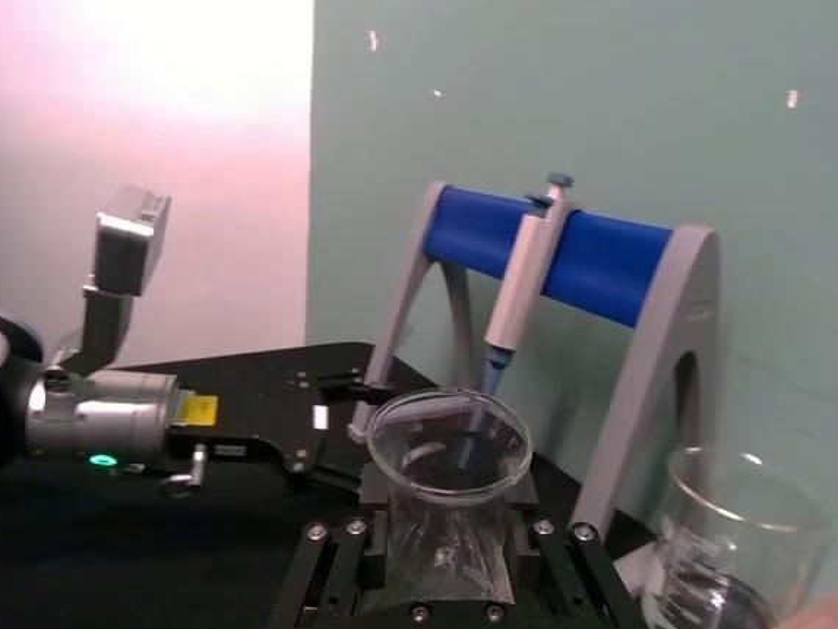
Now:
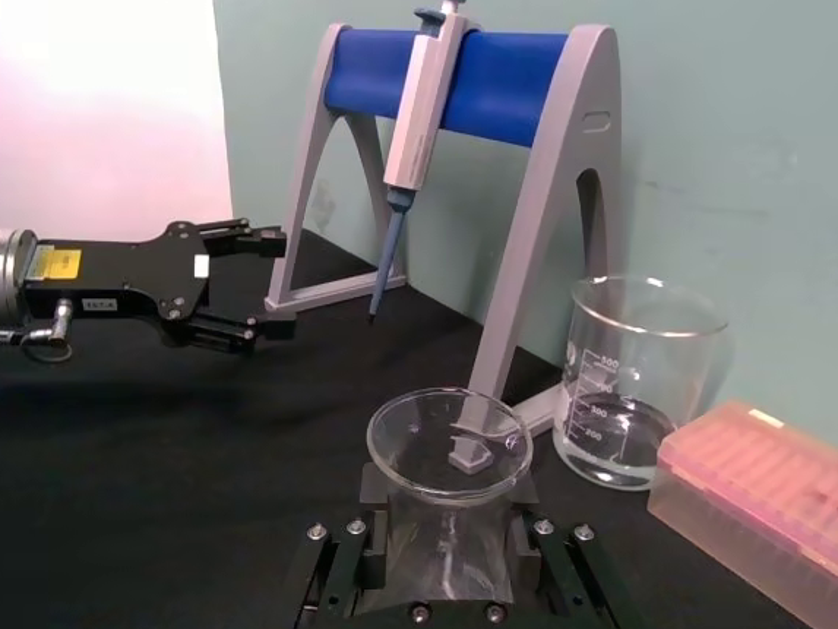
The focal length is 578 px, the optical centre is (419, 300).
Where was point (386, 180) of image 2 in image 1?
[489, 338]
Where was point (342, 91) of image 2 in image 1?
[442, 243]
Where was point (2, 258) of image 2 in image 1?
[156, 406]
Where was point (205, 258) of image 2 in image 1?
[323, 409]
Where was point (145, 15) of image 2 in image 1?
[251, 143]
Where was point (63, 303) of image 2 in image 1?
[200, 448]
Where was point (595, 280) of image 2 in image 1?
[688, 449]
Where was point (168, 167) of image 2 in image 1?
[254, 275]
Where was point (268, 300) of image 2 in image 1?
[352, 428]
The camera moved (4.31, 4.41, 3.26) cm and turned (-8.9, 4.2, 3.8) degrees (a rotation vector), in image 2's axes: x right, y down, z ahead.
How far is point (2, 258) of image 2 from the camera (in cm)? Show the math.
Match in image 1: (156, 406)
Lens distortion: small
With the camera's turn undone = (156, 406) rotated by (8.9, -4.2, -3.8) degrees = (113, 336)
Disparity in x = 113 - 2 = 111 px
Pixels from centre = 113 - 419 = -306 px
Depth = (focal length · move right - pixels from centre · move ahead) / disparity = (578 · 4.31 - (-306) · 3.26) / 111 = (2491.18 - (-997.56)) / 111 = 3488.74 / 111 = 31.4 cm
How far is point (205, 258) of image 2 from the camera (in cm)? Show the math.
Match in image 1: (323, 409)
Lens distortion: small
With the camera's turn undone = (323, 409) rotated by (8.9, -4.2, -3.8) degrees = (285, 326)
Disparity in x = 285 - 205 = 80 px
Pixels from centre = 285 - 419 = -134 px
Depth = (focal length · move right - pixels from centre · move ahead) / disparity = (578 · 4.31 - (-134) · 3.26) / 80 = (2491.18 - (-436.84)) / 80 = 2928.02 / 80 = 36.6 cm
